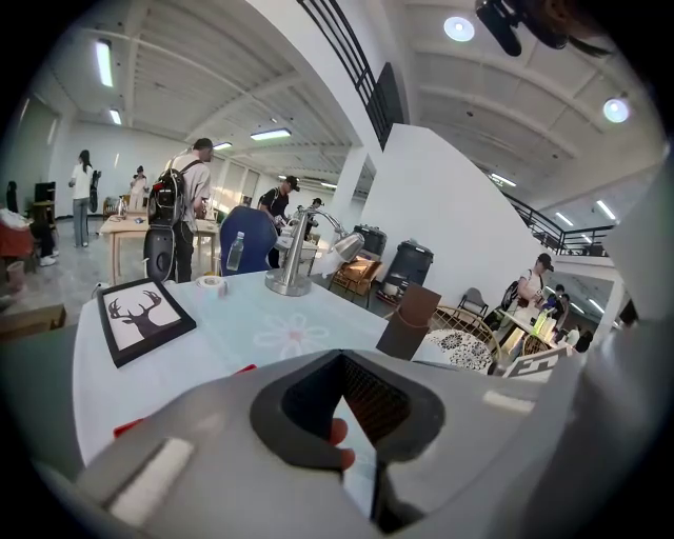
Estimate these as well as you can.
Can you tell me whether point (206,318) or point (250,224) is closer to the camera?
point (206,318)
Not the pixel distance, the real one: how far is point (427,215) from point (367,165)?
1.55 meters
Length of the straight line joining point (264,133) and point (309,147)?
1.09 meters
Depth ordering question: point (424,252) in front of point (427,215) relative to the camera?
yes
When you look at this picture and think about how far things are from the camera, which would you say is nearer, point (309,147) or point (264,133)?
point (264,133)
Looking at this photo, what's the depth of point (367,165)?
2.87 meters
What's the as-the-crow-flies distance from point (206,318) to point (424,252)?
2.45 meters
